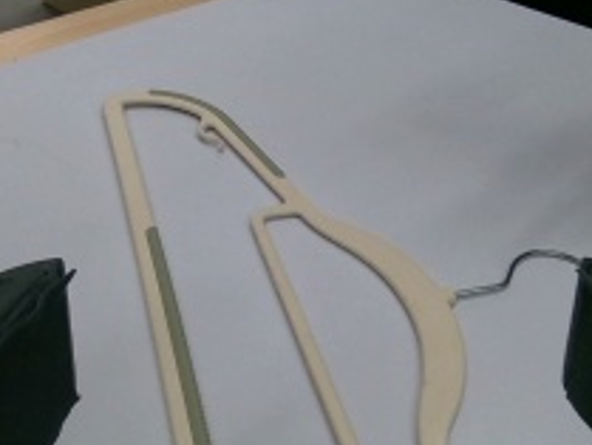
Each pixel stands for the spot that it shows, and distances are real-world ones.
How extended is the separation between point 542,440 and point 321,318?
0.315ft

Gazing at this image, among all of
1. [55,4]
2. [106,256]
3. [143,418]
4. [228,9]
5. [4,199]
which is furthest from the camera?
[55,4]

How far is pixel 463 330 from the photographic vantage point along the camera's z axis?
0.874 feet

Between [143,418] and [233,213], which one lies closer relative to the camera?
[143,418]

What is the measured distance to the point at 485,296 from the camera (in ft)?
0.93

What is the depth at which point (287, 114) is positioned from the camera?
395 millimetres

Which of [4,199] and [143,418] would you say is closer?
[143,418]

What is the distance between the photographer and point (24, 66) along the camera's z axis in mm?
418

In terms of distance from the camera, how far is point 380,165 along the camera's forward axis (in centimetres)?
35.8

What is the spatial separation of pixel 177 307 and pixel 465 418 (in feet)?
0.41

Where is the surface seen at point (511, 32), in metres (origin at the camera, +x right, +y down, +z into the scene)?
(0.173, -0.153, 0.517)

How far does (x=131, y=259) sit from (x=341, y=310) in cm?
10.0

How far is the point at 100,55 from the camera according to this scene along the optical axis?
44.1 centimetres

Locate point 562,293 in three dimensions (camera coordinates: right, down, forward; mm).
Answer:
(122, 33, 289)

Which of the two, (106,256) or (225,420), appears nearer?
(225,420)

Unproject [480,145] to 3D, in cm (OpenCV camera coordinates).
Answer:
(11.0, -4.6, 38.2)

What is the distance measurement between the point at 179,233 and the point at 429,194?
5.39 inches

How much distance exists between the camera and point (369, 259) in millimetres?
293

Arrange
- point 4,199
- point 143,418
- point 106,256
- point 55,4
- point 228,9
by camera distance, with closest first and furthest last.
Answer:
point 143,418, point 106,256, point 4,199, point 228,9, point 55,4

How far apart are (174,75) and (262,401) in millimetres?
268

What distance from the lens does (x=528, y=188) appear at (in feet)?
1.16

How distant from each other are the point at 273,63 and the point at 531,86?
182 millimetres

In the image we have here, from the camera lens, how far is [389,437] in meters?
0.22
